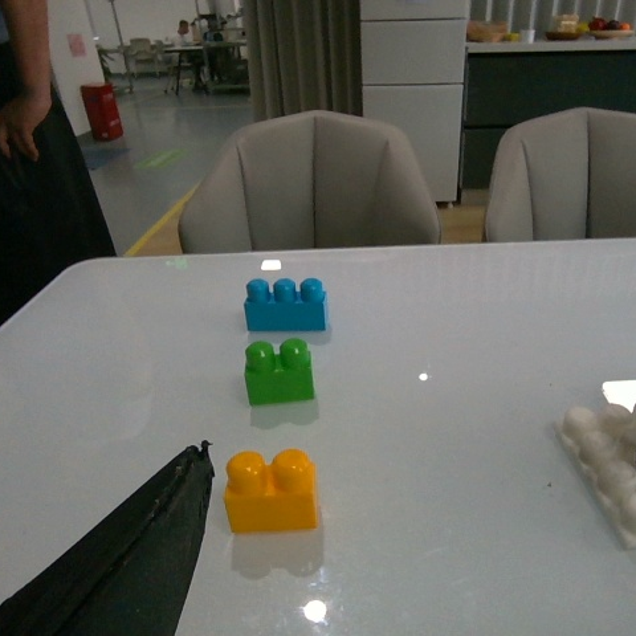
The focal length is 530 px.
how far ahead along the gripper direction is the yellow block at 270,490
18.4 centimeters from the fingertips.
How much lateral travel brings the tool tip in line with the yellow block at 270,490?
7.3 centimeters to the left, more or less.
